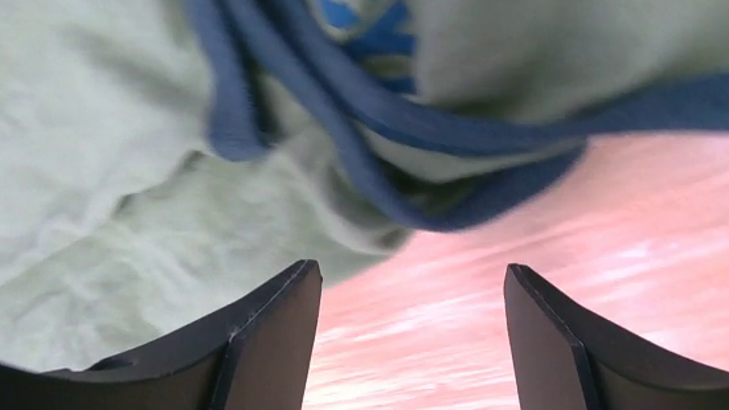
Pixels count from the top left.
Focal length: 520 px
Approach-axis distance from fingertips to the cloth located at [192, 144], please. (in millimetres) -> About 59 millimetres, forward only.
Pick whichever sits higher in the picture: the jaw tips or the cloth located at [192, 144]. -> The cloth located at [192, 144] is higher in the picture.
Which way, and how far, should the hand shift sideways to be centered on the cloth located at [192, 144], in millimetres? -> It comes to 81 millimetres left.
